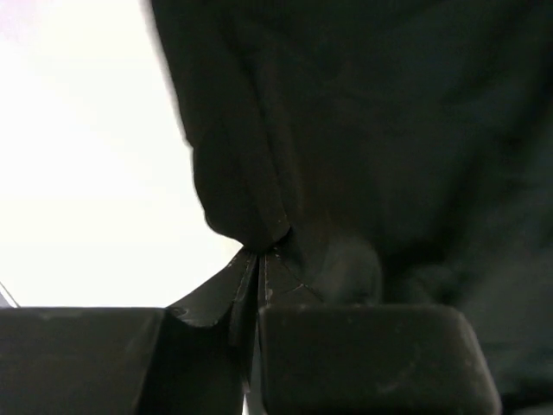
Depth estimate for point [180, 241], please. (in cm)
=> Along the camera's viewing axis, point [180, 241] is 22.7 cm out.
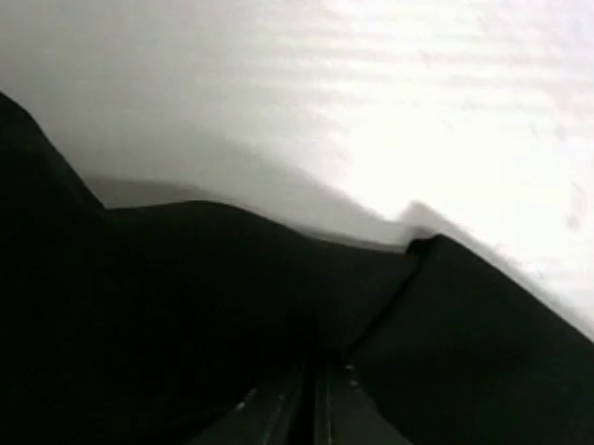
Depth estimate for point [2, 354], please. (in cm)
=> Along the camera's viewing axis, point [2, 354] is 13.5 cm out.
